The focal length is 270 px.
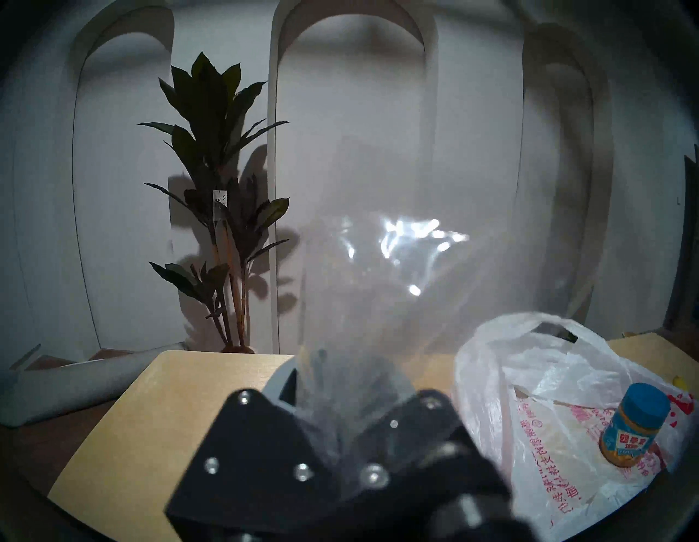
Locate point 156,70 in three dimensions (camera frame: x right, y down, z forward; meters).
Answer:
(-1.021, -1.079, 1.168)

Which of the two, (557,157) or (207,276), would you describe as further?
(557,157)

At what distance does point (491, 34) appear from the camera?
1109mm

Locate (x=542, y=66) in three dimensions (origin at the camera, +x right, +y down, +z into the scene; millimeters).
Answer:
(1254, -1288, 1333)

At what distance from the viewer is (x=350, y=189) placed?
145.5cm

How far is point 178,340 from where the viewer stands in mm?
1541

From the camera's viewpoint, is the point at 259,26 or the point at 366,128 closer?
the point at 259,26

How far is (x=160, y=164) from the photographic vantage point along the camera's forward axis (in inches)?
51.24

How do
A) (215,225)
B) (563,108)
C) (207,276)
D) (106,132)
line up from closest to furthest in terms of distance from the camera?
1. (207,276)
2. (215,225)
3. (106,132)
4. (563,108)

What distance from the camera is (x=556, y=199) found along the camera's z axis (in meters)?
1.567

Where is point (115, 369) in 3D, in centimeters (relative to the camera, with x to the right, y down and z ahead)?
(-115.7, 50.3, 114.4)

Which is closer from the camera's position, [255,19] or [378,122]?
[255,19]

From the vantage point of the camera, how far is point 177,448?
265 millimetres

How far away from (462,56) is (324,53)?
0.700 metres

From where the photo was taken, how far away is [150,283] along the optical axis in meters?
1.470

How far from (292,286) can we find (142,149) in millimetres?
1136

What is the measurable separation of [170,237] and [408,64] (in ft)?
5.315

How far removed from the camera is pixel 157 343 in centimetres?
156.9

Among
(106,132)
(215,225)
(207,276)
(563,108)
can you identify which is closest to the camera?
(207,276)

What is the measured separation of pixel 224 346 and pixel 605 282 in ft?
8.187

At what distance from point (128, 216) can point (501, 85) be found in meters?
2.150

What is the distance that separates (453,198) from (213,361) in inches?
50.73

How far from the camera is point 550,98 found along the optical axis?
1392 mm
